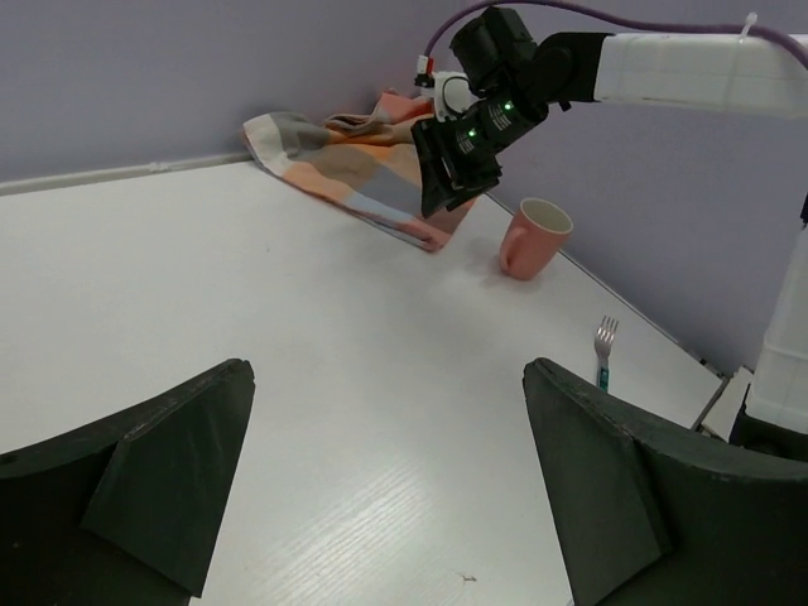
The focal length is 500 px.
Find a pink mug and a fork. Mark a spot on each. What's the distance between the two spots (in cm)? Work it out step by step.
Pink mug: pixel (539, 227), depth ≈ 66.4 cm
Fork: pixel (604, 335), depth ≈ 69.4 cm
Offset across the image ≈ 17.7 cm
Depth offset = 69.4 - 66.4 = 3.0 cm
Total distance = √(offset across the image² + depth offset²) = √(17.7² + 3.0²) = 18.0 cm
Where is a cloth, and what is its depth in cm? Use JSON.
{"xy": [355, 160], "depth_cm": 81.4}
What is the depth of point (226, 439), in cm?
12.9
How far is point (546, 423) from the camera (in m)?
0.13
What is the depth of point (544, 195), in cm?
89.2
